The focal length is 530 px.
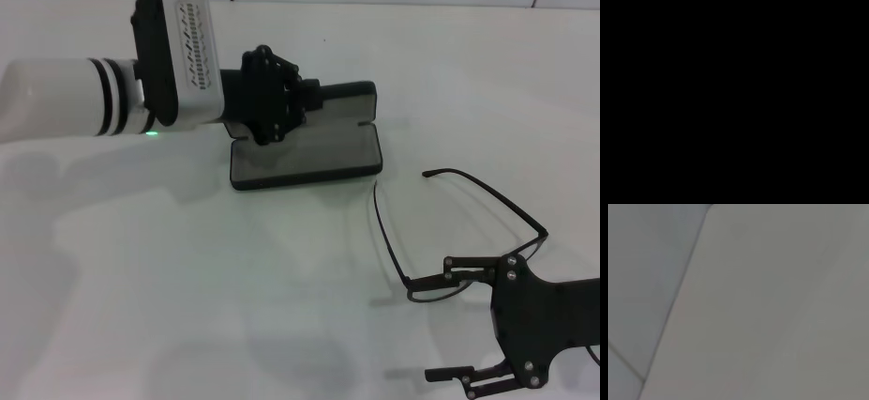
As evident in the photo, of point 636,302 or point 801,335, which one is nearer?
point 801,335

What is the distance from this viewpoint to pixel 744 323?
1.593ft

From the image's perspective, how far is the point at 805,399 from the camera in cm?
36.7

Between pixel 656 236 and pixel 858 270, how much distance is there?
251mm

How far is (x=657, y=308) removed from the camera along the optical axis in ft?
1.825

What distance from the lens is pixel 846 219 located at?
531mm

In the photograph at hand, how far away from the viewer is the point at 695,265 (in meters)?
0.644

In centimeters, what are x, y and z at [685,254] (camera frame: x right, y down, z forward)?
(-6.5, -5.8, 65.3)

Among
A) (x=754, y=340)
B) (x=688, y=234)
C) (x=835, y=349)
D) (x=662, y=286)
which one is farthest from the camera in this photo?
(x=688, y=234)

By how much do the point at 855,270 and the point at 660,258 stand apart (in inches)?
9.23

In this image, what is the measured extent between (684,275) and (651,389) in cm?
19.0

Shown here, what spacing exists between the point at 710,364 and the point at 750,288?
0.331 feet

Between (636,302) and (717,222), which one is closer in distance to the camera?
(636,302)

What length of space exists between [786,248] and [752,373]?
0.578 ft

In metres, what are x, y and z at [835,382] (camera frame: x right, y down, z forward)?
(0.066, 0.055, 0.365)

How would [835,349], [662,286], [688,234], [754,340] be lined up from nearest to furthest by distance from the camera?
[835,349] < [754,340] < [662,286] < [688,234]

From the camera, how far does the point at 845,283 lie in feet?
1.473

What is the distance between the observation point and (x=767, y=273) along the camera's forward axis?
0.535 meters

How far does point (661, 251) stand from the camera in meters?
0.605

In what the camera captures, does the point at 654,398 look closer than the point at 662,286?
Yes

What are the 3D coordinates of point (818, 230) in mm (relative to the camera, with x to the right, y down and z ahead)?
(79, -71, 545)

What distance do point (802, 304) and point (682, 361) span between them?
0.411 feet

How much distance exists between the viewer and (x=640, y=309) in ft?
1.733
